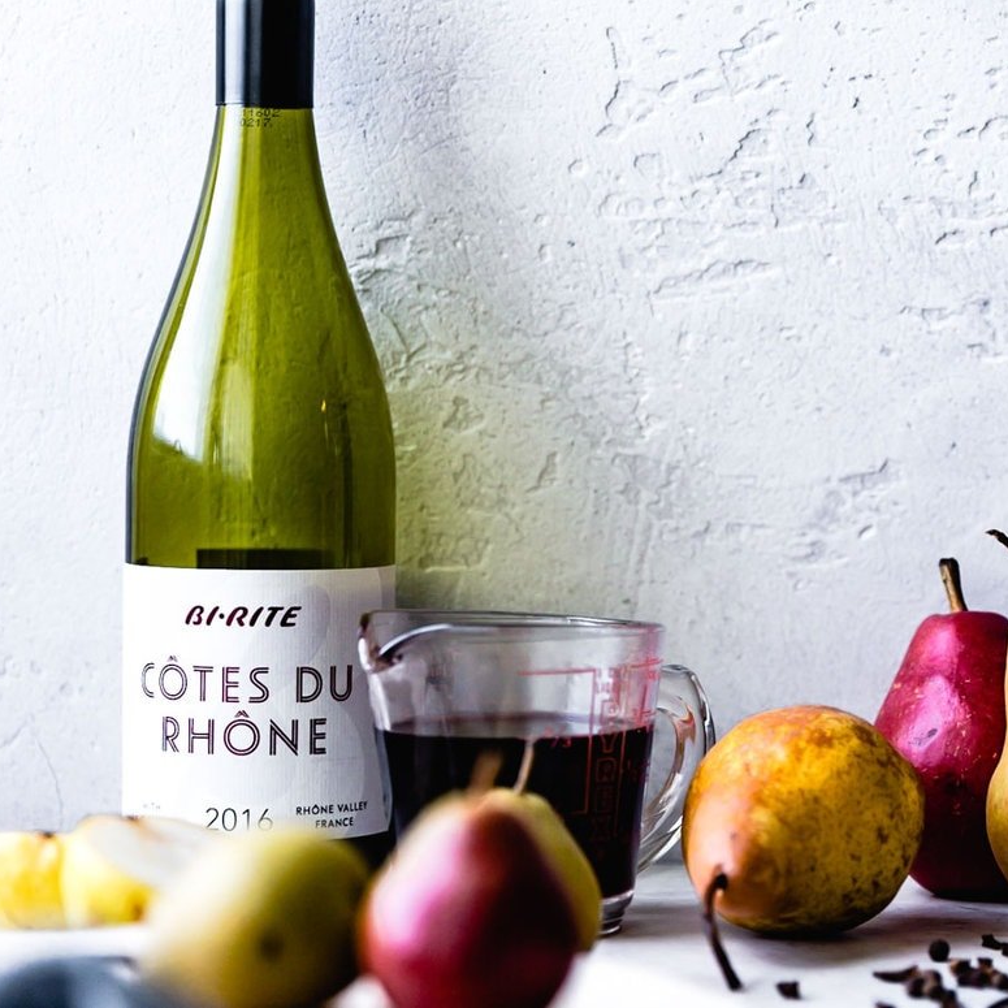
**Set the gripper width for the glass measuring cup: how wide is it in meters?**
Something like 0.097m.

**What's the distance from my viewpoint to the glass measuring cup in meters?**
About 0.674m from the camera.

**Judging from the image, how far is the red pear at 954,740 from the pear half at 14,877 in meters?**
Somewhere around 0.270m.

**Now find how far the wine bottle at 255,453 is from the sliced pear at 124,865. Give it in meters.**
Looks like 0.145m.

